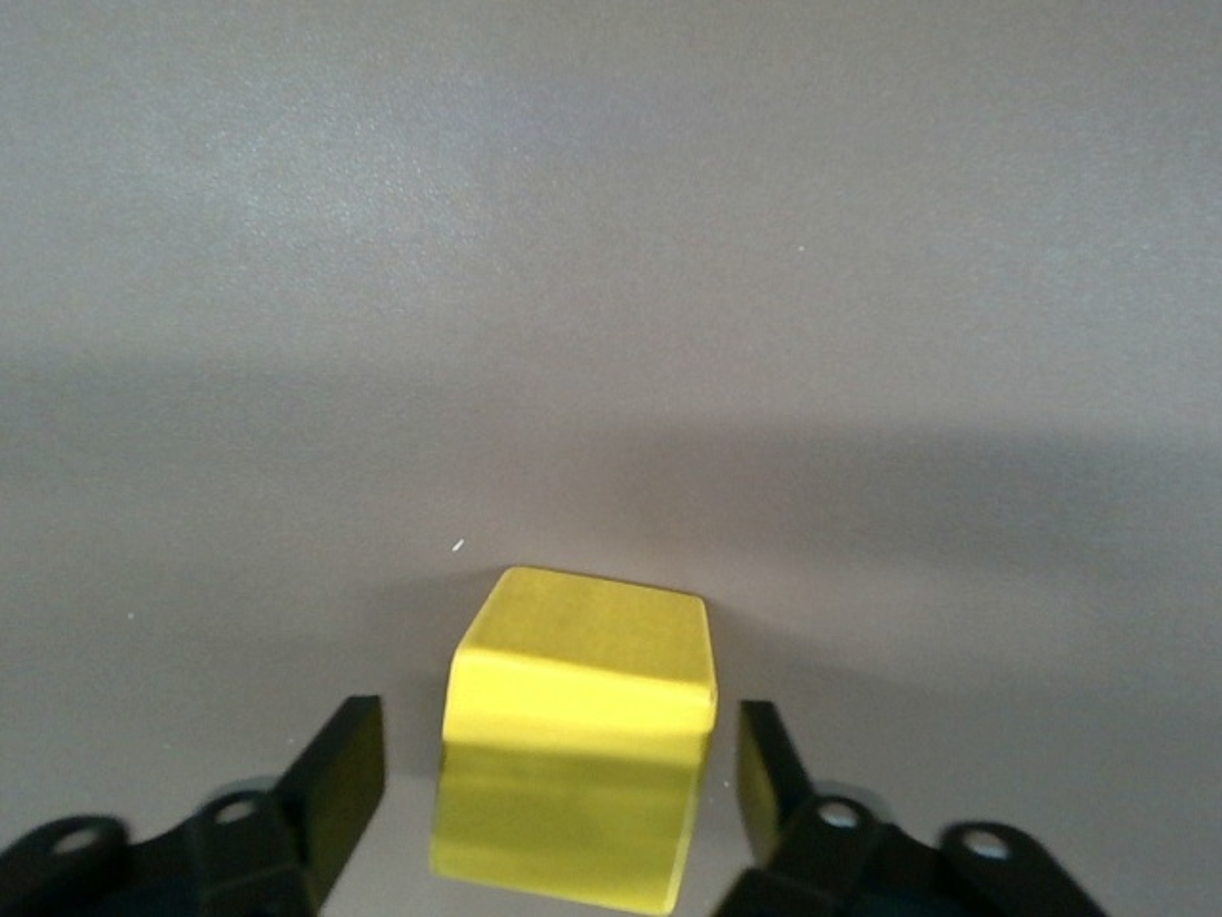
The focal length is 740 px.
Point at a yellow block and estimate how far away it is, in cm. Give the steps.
Position in the image: (575, 755)
Edge pixels: (443, 713), (704, 761)
Apparent size = √((704 - 443)² + (761 - 713)²) = 265 px
Physical size ≈ 4.8 cm
Distance = focal length × physical size / apparent size = 740 × 4.8 / 265 = 13.4 cm
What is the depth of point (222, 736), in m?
0.194
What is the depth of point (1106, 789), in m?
0.181
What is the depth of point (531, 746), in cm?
13.5
